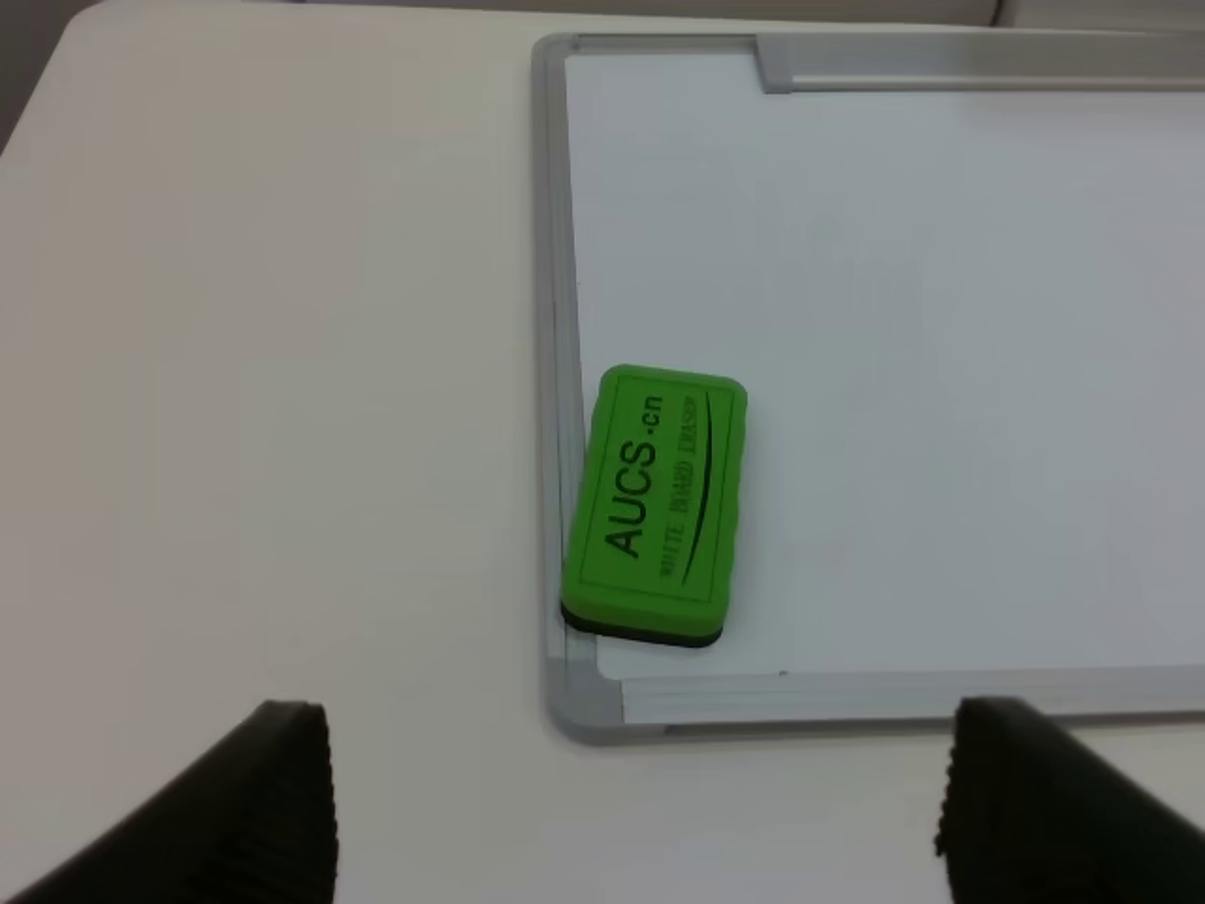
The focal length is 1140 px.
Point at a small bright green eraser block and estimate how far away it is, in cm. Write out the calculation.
Position in the image: (646, 573)
Edges: (580, 495), (737, 516)
Apparent size = √((737 - 580)² + (516 - 495)²) = 158 px
True size ≈ 5.6 cm
Depth = focal length · true size / apparent size = 1140 · 5.6 / 158 = 40.4 cm
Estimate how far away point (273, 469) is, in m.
0.437
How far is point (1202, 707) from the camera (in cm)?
39.6
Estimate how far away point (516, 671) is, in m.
0.392
